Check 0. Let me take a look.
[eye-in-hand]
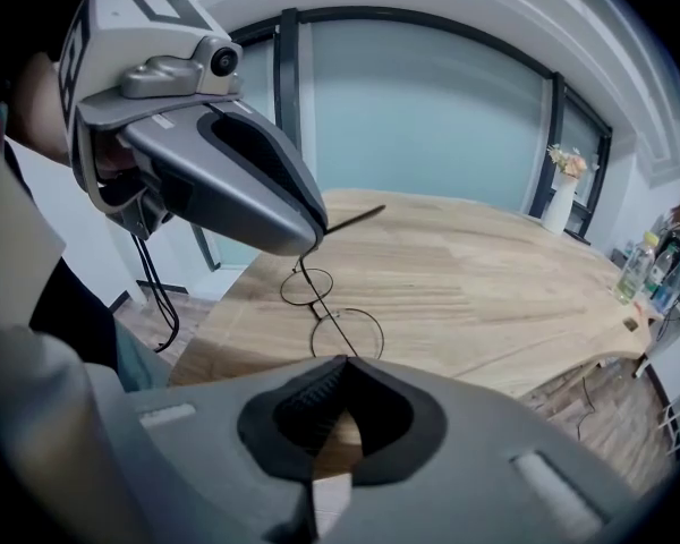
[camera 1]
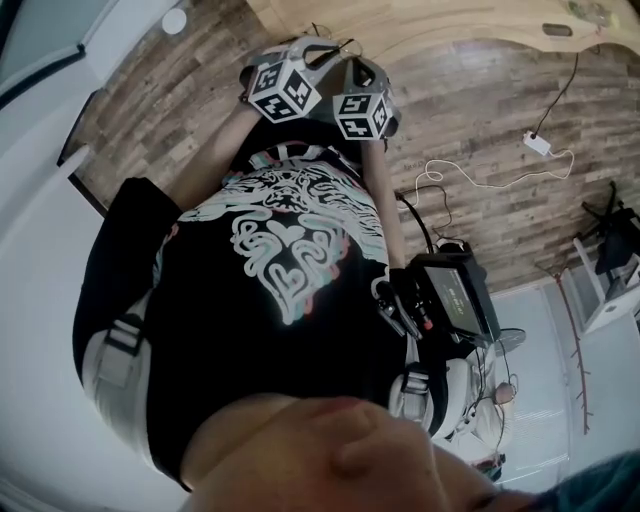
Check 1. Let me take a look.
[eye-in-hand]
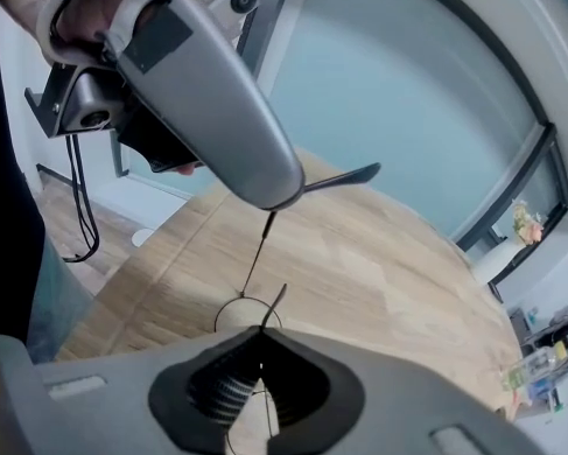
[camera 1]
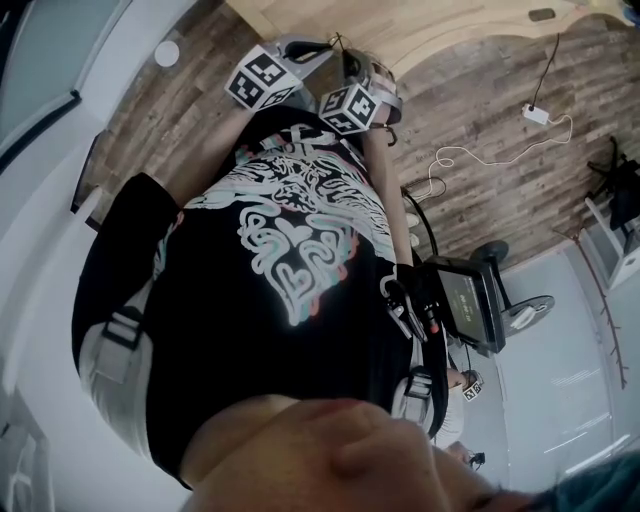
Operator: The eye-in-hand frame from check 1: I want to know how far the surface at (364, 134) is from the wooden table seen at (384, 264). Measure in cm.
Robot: 85.6
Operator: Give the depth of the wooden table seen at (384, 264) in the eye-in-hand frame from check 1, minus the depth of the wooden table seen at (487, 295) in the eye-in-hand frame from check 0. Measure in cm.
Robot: 13.2
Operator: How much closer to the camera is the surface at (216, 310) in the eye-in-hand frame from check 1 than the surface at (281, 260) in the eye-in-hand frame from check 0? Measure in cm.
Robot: 9.8
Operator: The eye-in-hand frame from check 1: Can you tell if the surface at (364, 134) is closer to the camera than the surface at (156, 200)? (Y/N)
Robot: Y
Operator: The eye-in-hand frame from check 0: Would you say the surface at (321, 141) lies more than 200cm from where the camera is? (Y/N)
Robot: N
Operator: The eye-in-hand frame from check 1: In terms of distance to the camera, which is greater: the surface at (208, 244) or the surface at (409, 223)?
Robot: surface at (409, 223)
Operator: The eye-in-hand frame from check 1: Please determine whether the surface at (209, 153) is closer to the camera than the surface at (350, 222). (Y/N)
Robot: Y
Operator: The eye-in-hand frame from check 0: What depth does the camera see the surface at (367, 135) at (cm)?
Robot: 84.3
